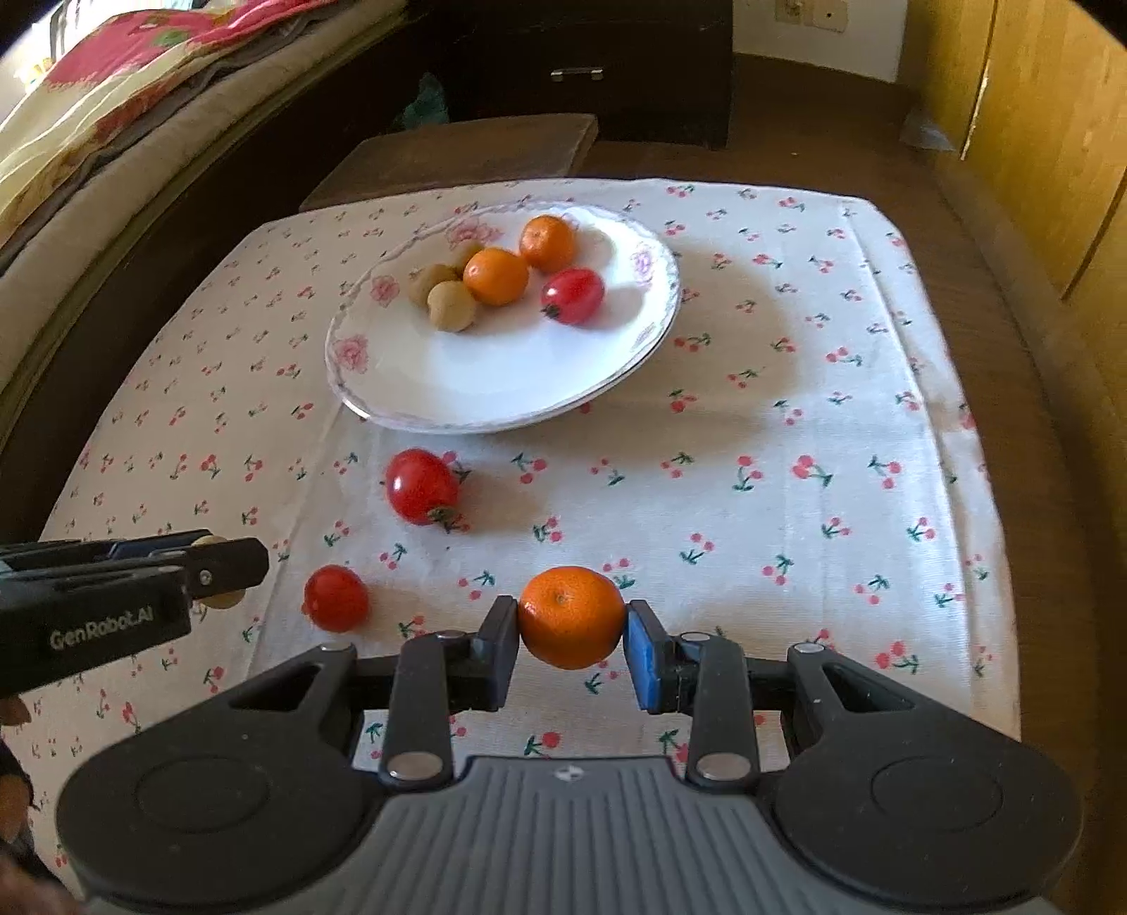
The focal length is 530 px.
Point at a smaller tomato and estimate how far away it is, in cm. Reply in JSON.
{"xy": [335, 599], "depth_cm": 19.0}
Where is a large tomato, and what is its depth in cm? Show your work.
Position in the image: (421, 486)
Edge pixels: (384, 487), (460, 487)
Size in the image = 460 - 384 = 76 px
Physical size ~ 3.2 cm
Distance from the camera = focal length * physical size / size in the image = 530 * 3.2 / 76 = 22.3 cm
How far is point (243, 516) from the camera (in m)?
0.241
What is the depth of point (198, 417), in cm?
28.2
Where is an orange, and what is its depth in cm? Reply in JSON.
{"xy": [573, 618], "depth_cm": 13.5}
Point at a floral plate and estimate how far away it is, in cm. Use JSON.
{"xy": [494, 395], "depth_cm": 25.0}
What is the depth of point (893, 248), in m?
0.281
